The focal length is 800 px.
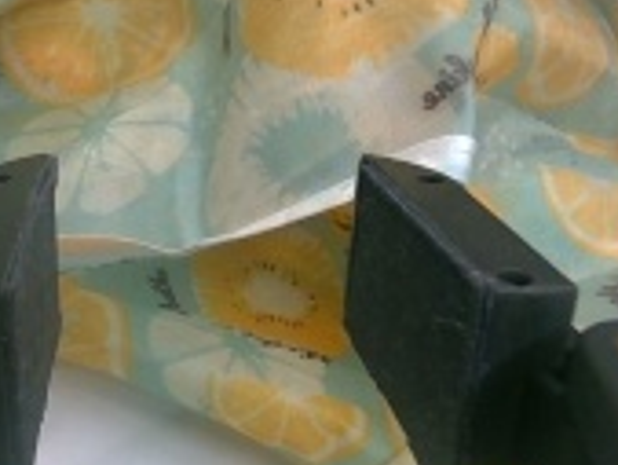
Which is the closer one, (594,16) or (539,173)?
(539,173)

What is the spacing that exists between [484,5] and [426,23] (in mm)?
14

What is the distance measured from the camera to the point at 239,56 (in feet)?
0.50

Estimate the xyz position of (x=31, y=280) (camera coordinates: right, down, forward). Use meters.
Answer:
(-0.032, 0.005, 0.087)

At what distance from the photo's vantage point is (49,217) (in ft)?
0.35

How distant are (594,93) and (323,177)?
82mm

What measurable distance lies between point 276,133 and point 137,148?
0.03 m

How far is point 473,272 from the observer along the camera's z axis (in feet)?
0.28

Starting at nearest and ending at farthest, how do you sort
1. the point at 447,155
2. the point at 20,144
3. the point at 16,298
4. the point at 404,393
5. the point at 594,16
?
the point at 16,298, the point at 404,393, the point at 447,155, the point at 20,144, the point at 594,16

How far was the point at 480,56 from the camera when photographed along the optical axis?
15.2 cm

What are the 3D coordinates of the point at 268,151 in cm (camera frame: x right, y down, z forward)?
(-0.8, -1.4, 14.5)

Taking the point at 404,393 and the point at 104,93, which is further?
the point at 104,93

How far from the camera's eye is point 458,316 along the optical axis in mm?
88

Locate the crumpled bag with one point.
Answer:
[148,155]

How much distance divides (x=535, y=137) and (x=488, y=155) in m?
0.02

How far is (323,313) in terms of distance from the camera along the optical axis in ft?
0.66

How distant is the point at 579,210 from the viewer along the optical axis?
180 millimetres

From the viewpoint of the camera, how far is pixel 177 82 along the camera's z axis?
0.527 feet
